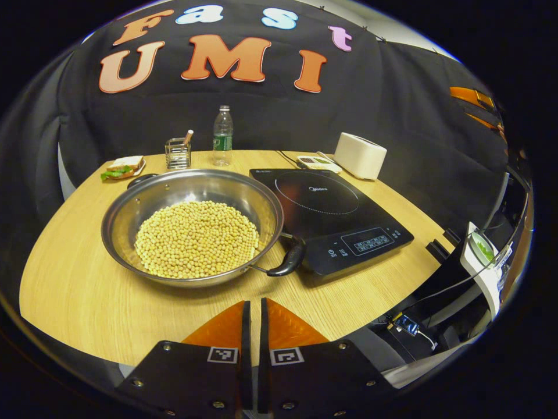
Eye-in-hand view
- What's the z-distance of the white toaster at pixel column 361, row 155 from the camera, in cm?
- Roughly 64.4 cm
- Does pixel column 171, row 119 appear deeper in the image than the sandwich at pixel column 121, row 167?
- Yes
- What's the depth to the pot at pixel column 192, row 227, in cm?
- Roughly 28.2 cm
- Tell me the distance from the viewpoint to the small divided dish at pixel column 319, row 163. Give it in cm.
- Roughly 68.2 cm
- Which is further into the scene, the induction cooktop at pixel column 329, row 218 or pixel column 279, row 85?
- Pixel column 279, row 85
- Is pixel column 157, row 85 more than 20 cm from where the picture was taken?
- Yes
